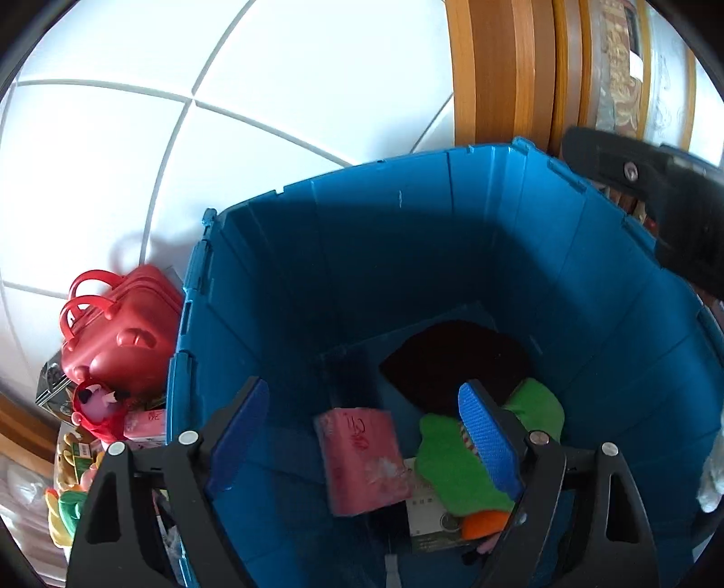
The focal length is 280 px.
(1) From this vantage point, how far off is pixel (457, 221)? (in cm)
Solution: 35.3 cm
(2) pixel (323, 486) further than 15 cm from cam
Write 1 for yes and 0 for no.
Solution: 1
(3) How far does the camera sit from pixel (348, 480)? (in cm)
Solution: 26.0 cm
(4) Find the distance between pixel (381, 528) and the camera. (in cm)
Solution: 28.1 cm
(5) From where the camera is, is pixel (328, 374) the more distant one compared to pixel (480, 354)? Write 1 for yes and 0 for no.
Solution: 1
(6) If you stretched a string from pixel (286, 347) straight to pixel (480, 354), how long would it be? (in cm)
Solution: 26.6 cm
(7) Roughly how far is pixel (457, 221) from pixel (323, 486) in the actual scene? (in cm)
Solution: 36.6 cm
